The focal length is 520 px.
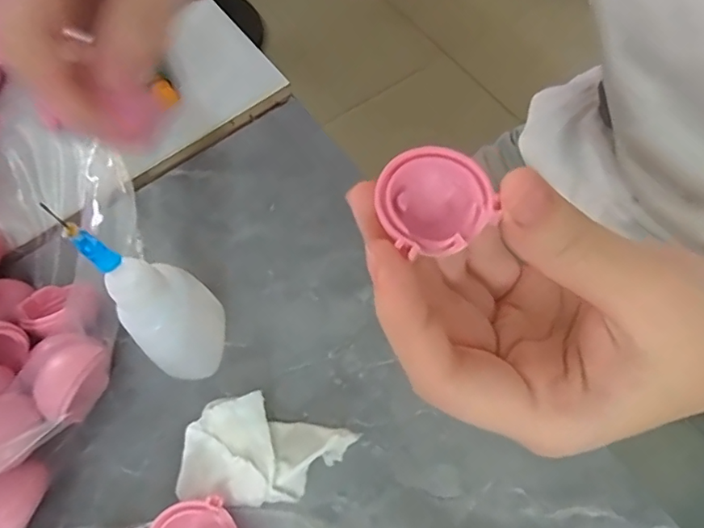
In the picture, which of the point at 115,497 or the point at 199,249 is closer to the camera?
the point at 115,497

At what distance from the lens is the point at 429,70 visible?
1.521 ft

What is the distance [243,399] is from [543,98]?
0.372 m

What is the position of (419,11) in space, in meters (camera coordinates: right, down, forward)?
(0.057, -0.212, 0.439)

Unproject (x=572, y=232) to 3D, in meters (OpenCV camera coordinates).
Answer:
(0.056, -0.008, 0.134)

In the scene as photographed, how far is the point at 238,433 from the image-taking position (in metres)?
0.188

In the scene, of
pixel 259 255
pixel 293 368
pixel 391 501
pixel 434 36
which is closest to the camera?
pixel 391 501

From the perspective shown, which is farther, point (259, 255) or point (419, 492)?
point (259, 255)

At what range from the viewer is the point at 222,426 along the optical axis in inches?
7.46

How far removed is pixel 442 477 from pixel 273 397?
7.0 cm

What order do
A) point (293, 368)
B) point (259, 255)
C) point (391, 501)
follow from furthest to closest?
point (259, 255) → point (293, 368) → point (391, 501)

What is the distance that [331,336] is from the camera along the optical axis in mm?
215

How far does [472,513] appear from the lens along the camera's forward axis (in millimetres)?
180

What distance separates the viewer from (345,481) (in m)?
0.189

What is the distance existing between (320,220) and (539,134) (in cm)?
24.5

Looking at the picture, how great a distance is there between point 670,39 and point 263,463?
0.251 metres

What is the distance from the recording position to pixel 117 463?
0.660 feet

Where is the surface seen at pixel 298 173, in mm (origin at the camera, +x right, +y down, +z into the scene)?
(-26, -43, 250)

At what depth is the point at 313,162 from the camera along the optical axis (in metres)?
0.251

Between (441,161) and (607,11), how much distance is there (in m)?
0.193

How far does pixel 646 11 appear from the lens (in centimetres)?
24.3

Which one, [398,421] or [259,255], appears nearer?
[398,421]

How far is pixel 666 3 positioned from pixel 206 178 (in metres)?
0.224
